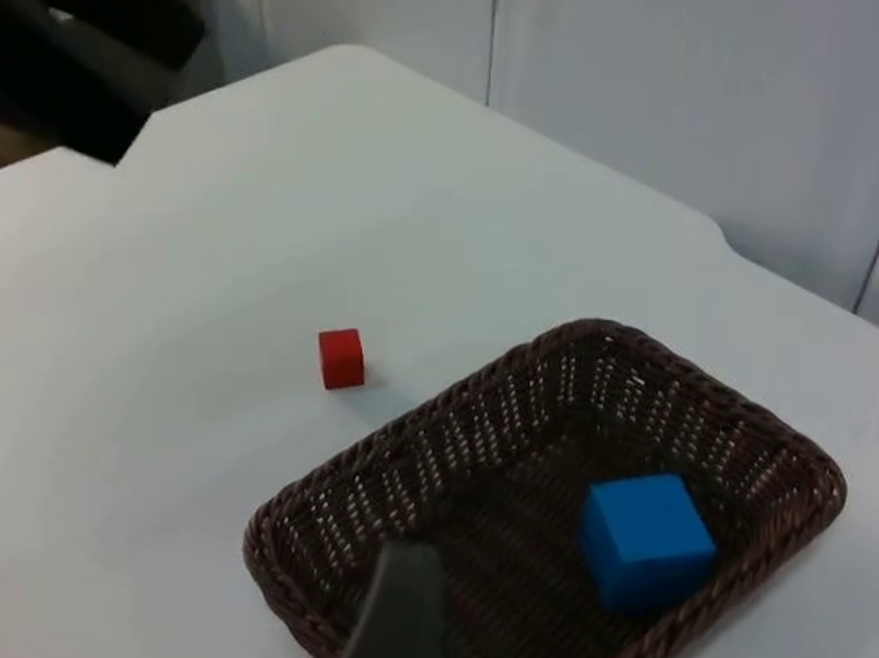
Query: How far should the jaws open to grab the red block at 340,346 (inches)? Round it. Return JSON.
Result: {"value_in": 1}
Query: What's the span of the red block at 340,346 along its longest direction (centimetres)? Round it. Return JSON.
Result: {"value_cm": 4}
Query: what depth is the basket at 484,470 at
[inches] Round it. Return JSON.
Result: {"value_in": 24}
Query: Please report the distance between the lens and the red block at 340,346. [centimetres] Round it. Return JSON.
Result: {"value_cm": 69}
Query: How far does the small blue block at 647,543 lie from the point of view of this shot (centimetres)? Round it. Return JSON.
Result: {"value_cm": 52}
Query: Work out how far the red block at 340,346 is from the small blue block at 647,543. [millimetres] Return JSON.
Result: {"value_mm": 256}
